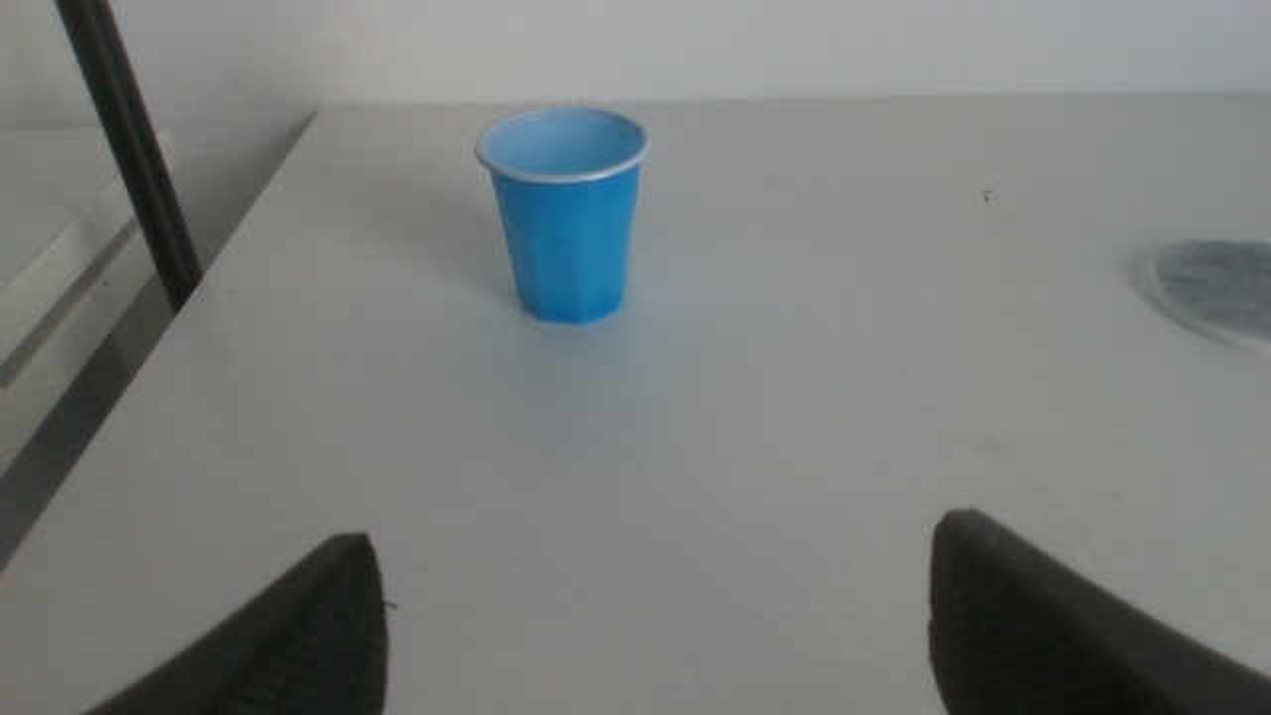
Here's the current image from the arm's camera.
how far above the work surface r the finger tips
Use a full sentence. The fingertips are 134 millimeters off the work surface.
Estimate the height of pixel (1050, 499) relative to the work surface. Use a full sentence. Relative to the work surface, the height of pixel (1050, 499) is 0 millimeters.
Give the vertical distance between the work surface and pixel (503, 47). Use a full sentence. Pixel (503, 47) is 39 millimeters above the work surface.
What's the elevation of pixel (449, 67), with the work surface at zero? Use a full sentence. Pixel (449, 67) is 26 millimeters above the work surface.
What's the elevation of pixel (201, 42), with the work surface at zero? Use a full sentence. Pixel (201, 42) is 45 millimeters above the work surface.
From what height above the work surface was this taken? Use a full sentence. The lens's height over the work surface is 230 millimeters.
